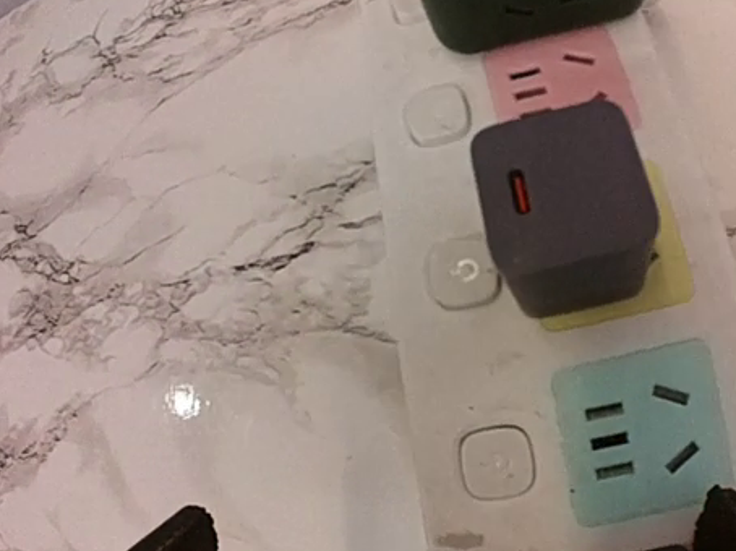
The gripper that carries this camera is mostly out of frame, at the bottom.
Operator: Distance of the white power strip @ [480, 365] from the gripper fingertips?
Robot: about 1.5 in
